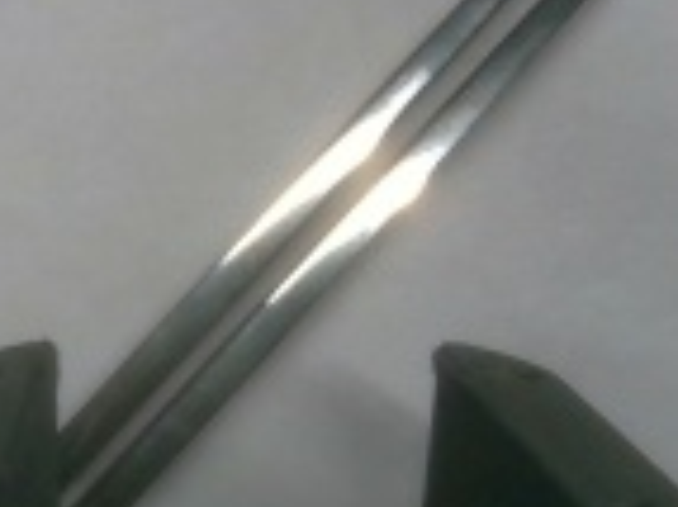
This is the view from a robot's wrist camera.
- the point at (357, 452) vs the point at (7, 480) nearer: The point at (7, 480)
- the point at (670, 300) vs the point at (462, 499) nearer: The point at (462, 499)
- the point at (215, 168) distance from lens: 12.5 cm
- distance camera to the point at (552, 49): 13.2 cm
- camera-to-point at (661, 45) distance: 13.4 cm
